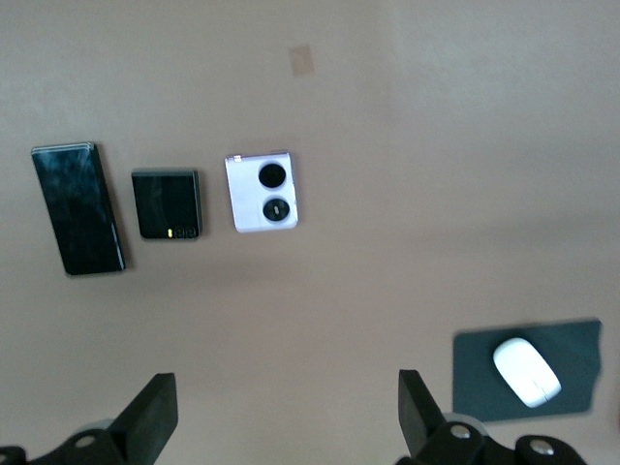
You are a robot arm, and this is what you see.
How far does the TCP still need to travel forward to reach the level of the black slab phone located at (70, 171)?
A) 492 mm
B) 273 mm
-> B) 273 mm
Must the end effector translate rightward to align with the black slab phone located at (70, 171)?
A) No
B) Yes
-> A) No
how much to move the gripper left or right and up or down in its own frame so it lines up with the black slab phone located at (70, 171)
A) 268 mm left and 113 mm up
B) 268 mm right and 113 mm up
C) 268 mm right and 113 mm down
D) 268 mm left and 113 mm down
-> A) 268 mm left and 113 mm up
